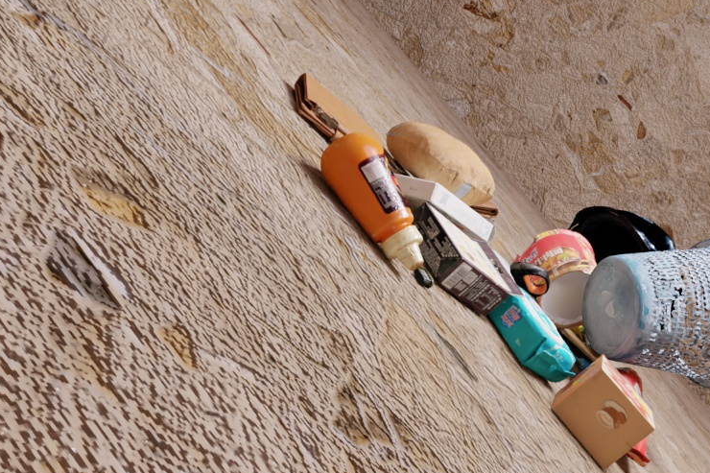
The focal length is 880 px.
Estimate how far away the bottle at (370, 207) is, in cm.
88.3
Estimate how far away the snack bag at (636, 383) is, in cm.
118.3
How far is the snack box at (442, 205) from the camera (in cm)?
112.6
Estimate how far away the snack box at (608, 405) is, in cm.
103.3
